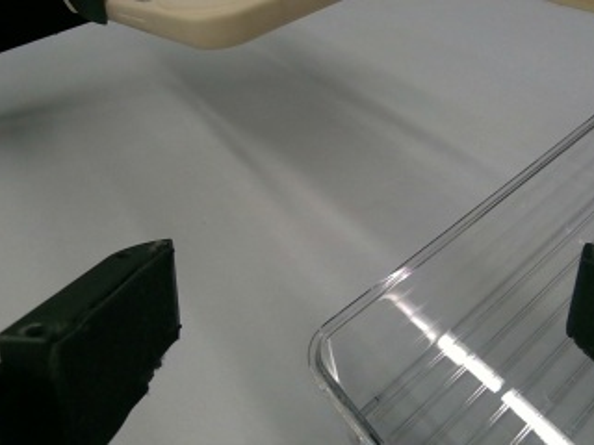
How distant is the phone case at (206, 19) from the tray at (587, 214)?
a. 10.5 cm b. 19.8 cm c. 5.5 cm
b.
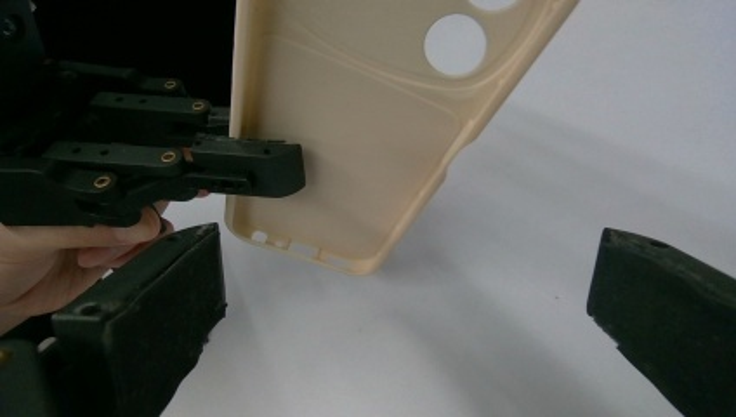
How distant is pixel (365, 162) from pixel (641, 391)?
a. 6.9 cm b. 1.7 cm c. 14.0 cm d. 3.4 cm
c.
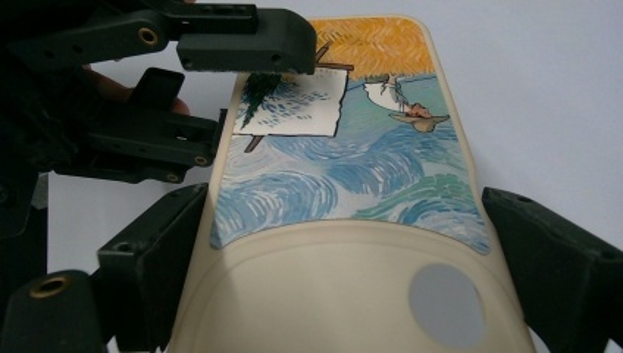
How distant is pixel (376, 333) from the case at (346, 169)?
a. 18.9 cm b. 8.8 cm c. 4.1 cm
c.
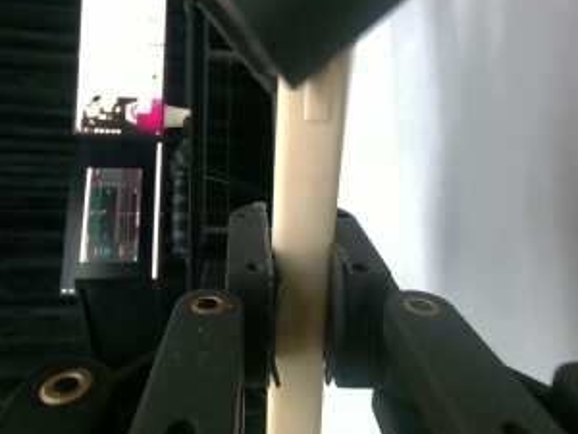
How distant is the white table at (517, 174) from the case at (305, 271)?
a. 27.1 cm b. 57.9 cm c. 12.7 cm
c.
